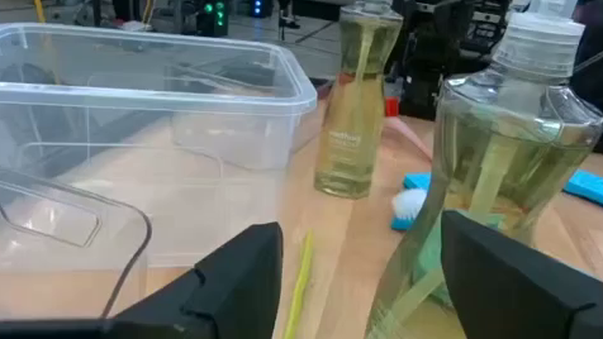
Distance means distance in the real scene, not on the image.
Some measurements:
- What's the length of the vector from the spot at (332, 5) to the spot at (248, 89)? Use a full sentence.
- The 3D distance between the spot at (332, 5) and the spot at (248, 89) comes to 31.6 inches.
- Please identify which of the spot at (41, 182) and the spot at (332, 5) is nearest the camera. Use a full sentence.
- Looking at the spot at (41, 182) and the spot at (332, 5), the camera sits closer to the spot at (41, 182).
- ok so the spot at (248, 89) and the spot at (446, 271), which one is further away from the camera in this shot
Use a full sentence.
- Checking the spot at (248, 89) against the spot at (446, 271), the farther from the camera turns out to be the spot at (248, 89).
